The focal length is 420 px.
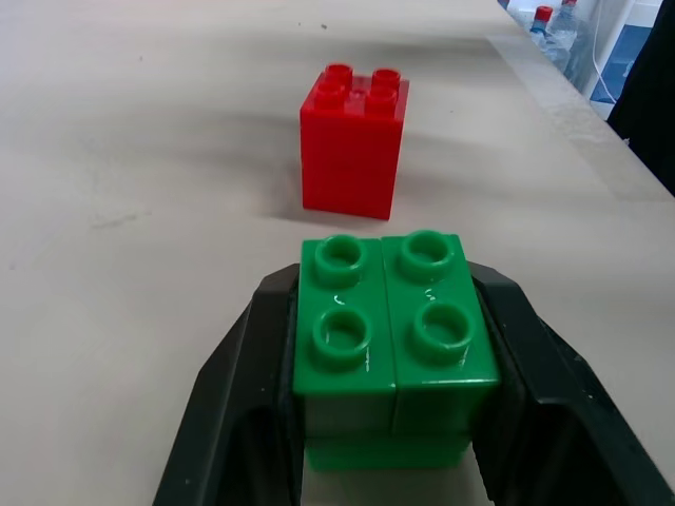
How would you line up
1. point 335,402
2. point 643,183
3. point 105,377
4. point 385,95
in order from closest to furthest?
point 335,402 → point 105,377 → point 385,95 → point 643,183

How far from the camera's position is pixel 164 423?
85 mm

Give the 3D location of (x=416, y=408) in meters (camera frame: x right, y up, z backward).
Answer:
(0.012, -0.025, -0.066)

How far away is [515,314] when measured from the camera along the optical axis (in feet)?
0.237

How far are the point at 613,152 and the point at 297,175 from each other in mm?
139

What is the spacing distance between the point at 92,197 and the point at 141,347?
6.9 centimetres

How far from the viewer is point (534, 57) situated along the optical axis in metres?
0.261

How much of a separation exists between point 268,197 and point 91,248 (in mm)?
57

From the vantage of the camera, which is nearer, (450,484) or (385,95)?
(450,484)

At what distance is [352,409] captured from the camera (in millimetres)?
65

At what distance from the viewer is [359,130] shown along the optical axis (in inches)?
4.71

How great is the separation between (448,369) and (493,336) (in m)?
0.012

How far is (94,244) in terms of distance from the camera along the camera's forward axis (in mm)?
125

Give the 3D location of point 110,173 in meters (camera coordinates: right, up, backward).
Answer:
(-0.083, 0.029, -0.151)

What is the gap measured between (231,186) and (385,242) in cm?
8.5

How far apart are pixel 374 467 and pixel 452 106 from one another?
0.175 meters

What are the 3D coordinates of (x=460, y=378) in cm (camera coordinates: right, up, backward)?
(1.8, -1.9, -6.2)

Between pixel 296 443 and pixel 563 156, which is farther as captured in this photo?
pixel 563 156

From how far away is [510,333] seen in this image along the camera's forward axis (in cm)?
6.8

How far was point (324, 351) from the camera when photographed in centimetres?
6.2

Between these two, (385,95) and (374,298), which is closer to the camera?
(374,298)

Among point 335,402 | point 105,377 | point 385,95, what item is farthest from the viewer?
point 385,95

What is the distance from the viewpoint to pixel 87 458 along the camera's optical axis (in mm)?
82
